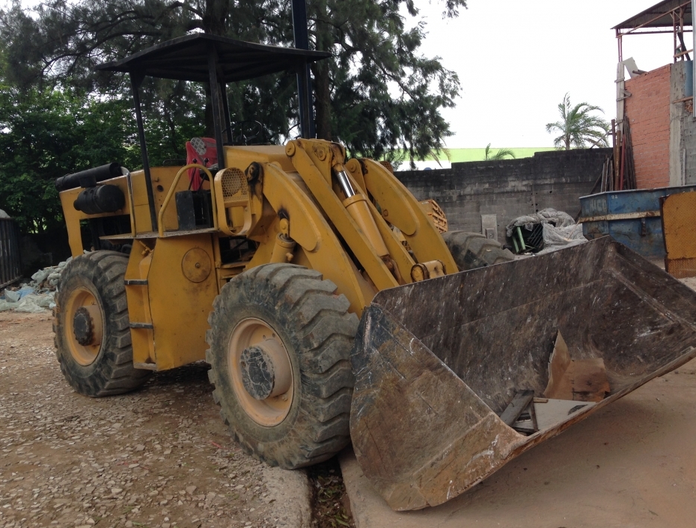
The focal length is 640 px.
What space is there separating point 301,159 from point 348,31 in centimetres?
997

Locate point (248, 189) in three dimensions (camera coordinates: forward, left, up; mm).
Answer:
(4271, 665, 496)

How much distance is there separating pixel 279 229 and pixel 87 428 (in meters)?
2.12

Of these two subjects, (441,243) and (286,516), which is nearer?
(286,516)

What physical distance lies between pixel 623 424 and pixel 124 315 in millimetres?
3736

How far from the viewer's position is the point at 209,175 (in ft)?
15.2

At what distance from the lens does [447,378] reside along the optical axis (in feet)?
9.49

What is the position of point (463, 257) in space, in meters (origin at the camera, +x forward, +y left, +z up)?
(4.97, -0.89, 0.05)

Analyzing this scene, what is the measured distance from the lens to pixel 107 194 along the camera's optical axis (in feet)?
17.9

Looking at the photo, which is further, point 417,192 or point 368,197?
point 417,192

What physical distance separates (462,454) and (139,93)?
13.3ft

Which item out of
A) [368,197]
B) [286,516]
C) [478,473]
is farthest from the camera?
[368,197]

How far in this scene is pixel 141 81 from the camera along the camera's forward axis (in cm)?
535

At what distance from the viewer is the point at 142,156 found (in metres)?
5.38

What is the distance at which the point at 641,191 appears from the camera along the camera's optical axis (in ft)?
39.8

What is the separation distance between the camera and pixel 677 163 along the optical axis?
16051mm

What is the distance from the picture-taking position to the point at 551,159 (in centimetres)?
1758

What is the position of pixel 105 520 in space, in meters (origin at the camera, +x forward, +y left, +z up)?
(3.27, 1.24, -1.31)

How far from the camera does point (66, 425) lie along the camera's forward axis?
483 cm

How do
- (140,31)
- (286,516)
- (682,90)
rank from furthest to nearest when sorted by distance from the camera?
(682,90) > (140,31) > (286,516)

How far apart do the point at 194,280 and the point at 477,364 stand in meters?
2.24

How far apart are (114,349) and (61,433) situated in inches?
31.3

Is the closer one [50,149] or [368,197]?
[368,197]
